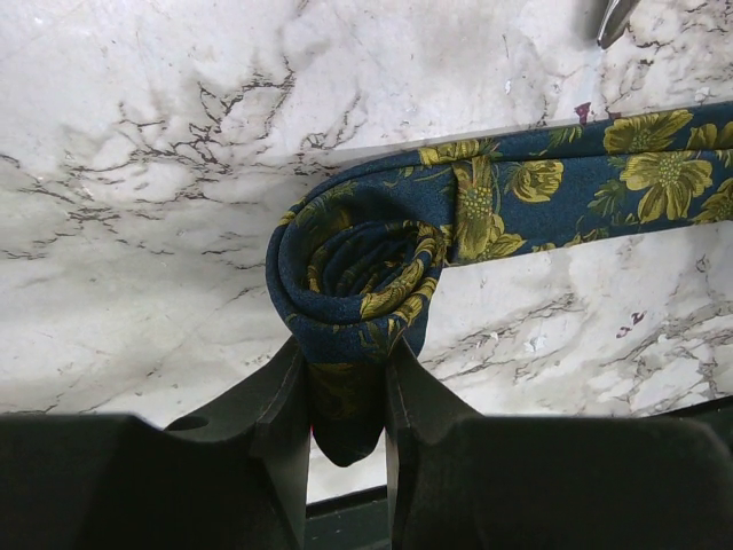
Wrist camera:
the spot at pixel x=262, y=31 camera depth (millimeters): 139
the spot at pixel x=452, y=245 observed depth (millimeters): 180
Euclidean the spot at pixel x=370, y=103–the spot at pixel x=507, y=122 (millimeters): 57
